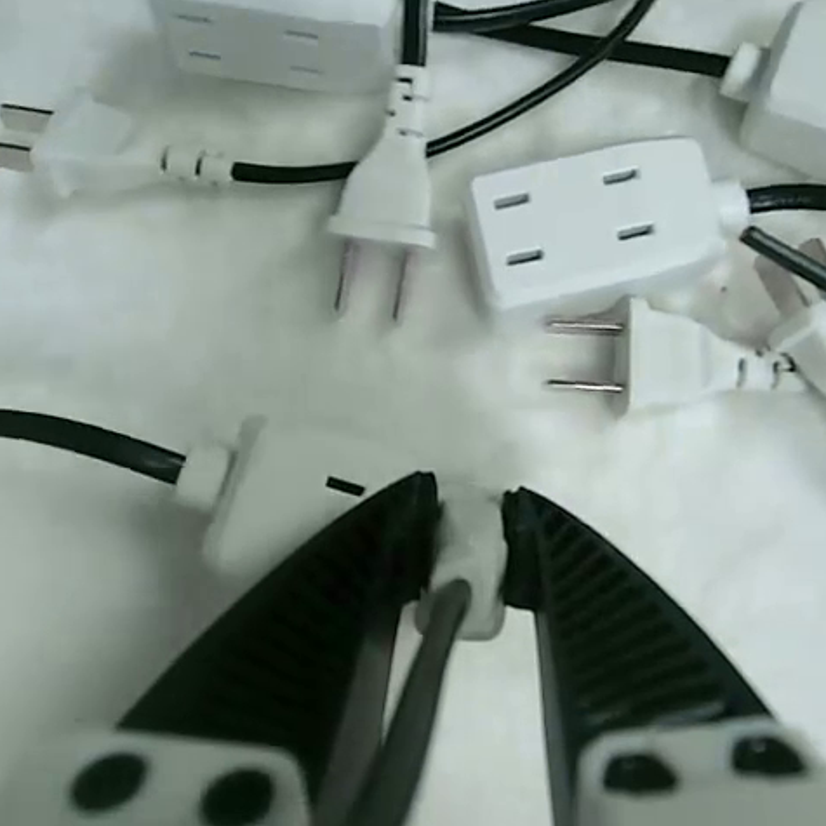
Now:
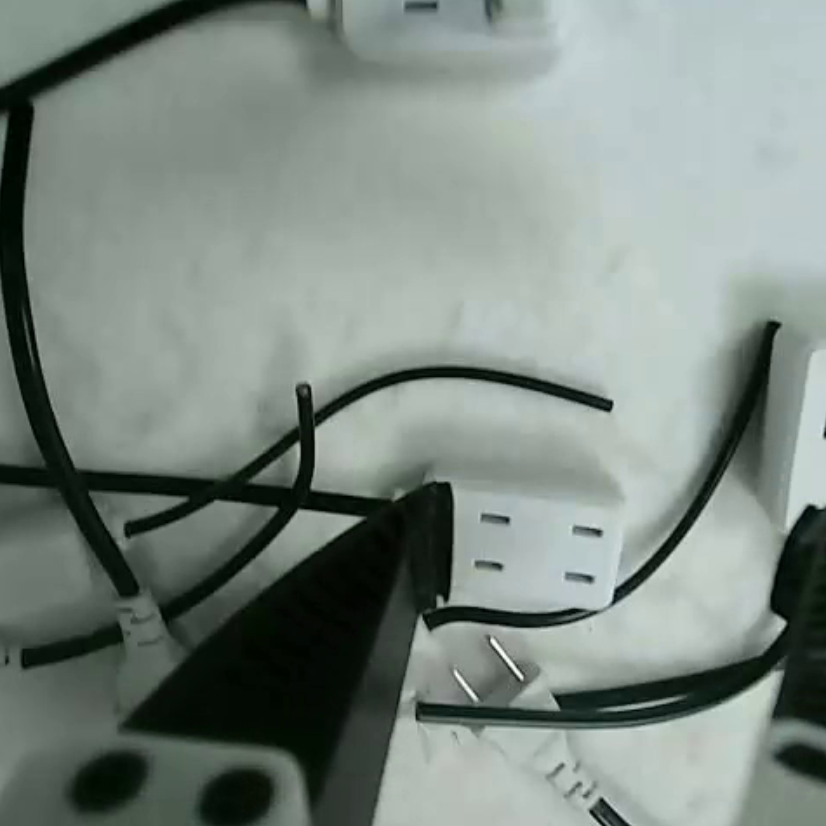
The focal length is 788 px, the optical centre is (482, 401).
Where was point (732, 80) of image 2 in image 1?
out of view
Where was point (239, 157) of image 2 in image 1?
out of view
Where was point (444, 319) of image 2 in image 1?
out of view
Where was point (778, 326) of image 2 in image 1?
out of view
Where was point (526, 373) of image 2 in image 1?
out of view
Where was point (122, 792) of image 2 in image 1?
on the gripper
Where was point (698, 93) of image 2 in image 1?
out of view
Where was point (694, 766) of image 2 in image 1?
out of view
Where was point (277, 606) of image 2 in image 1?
on the gripper
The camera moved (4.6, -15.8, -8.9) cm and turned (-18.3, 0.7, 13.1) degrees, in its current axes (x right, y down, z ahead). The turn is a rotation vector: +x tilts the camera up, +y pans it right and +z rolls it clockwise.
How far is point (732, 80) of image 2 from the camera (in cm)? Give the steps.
Same point in image 1: out of view, so can't triangulate
Estimated depth ≈ 18.2 cm
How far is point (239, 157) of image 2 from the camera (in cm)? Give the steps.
Same point in image 1: out of view, so can't triangulate
Estimated depth ≈ 18.9 cm
